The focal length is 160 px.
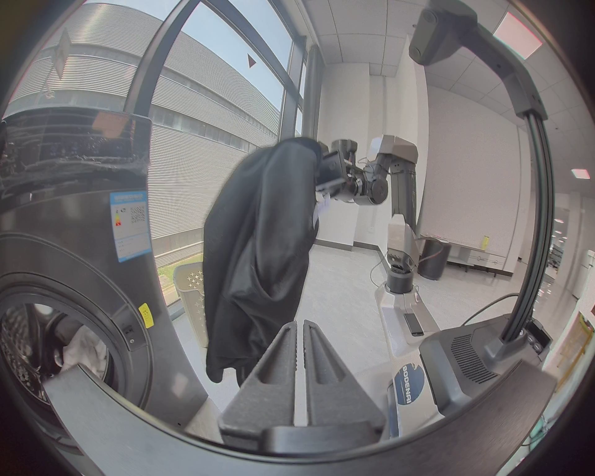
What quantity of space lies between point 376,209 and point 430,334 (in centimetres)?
231.6

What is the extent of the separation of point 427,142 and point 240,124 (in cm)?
170.8

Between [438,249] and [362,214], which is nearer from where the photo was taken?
[438,249]

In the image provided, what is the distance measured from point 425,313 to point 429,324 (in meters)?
0.051

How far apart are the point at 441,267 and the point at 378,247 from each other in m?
1.013

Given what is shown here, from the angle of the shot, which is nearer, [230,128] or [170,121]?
[170,121]

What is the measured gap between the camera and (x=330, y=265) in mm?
1769

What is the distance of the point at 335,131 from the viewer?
195.4cm

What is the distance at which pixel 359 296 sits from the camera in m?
1.199

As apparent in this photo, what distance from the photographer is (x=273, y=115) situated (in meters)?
1.368

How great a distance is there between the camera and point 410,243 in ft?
1.287

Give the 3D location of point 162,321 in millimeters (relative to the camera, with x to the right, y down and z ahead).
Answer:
(-289, 180, 259)

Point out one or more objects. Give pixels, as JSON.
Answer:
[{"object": "hanging black garment", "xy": [260, 249]}]

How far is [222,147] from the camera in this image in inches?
35.71

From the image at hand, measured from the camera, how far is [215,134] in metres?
0.825

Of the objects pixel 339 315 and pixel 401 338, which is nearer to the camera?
pixel 401 338

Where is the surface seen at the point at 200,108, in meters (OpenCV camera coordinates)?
(-0.543, -0.729, 0.667)

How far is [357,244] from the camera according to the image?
2520 millimetres
